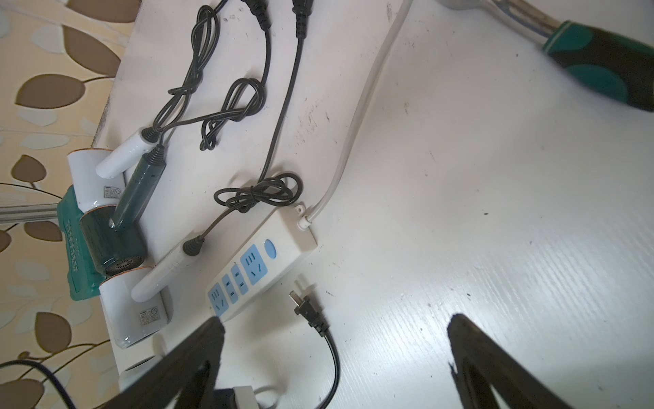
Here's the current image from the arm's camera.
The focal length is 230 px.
<question>What's the distance to the spot at pixel <318, 296> from the camera position, in mm? Digits only.</question>
<answer>246</answer>
<question>Give the depth of the spot at pixel <92, 173> relative to the camera. Answer in mm. Digits only.</question>
<answer>437</answer>
<question>Can you tell if the spot at pixel <159, 341> is more than 990 millimeters away from the camera? (yes/no)</question>
<answer>no</answer>
